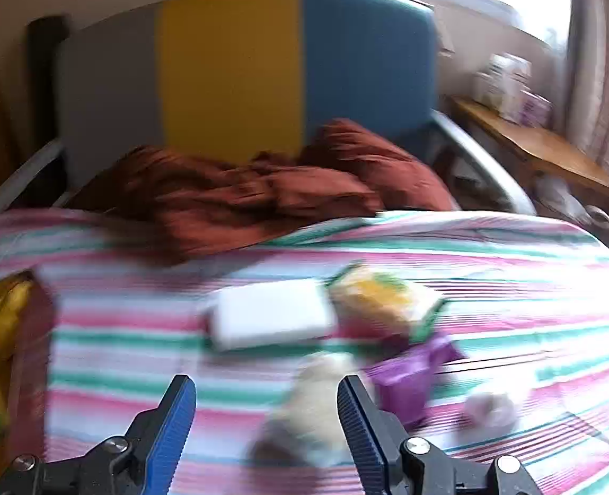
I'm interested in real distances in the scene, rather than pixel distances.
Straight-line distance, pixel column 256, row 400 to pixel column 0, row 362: 27.8 cm.
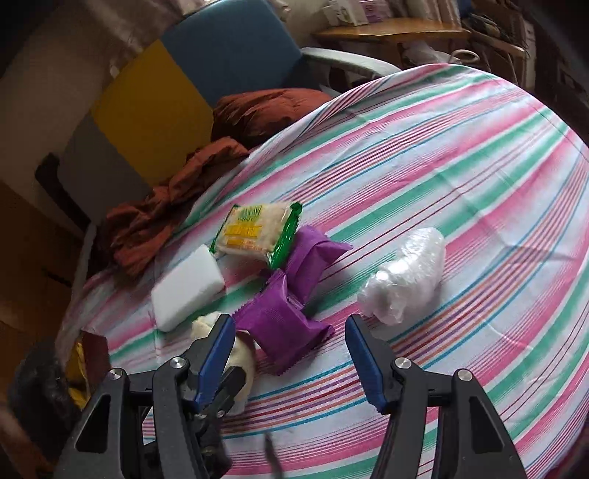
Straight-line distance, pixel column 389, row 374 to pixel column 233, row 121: 51.1 cm.
